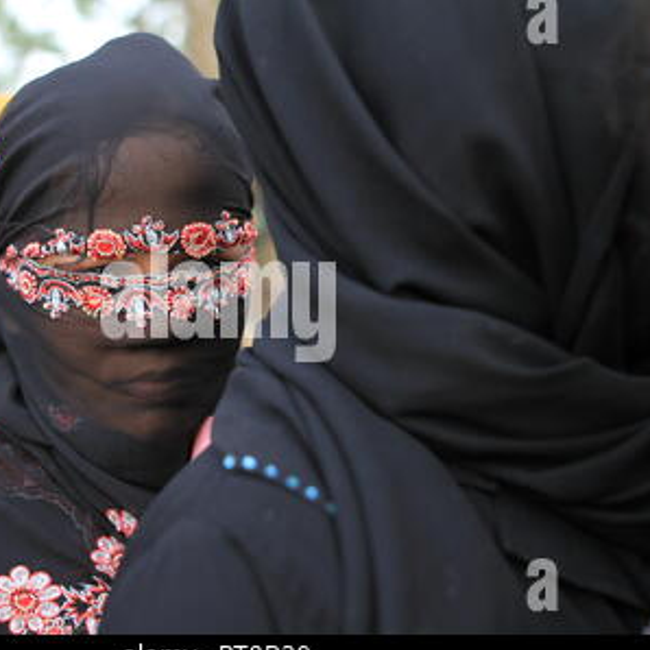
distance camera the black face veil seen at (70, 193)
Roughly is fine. ~101 cm
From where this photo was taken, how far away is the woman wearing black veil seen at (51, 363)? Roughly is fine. ~100 cm
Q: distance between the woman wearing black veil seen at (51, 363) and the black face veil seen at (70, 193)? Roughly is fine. ~10 cm
